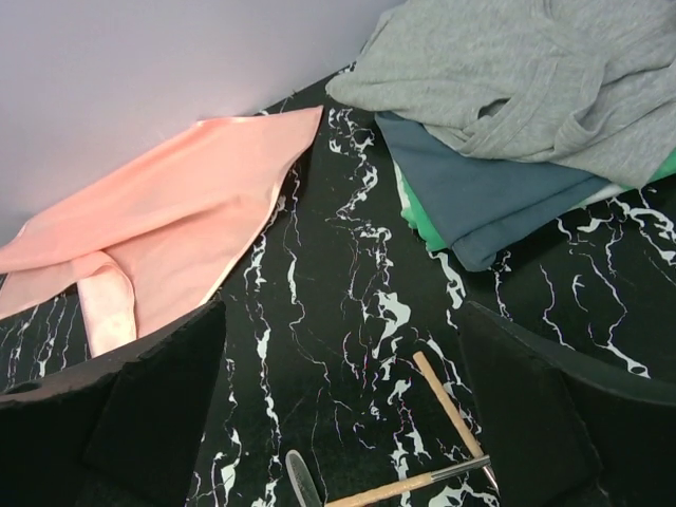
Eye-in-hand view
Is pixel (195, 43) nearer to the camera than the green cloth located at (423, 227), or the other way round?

the green cloth located at (423, 227)

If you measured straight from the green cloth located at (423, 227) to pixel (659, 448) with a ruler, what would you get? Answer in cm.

28.5 cm

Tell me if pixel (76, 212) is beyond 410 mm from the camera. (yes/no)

yes

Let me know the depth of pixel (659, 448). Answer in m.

0.055 m

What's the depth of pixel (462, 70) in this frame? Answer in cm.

36.5 cm

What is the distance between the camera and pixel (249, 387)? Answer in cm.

36.2 cm

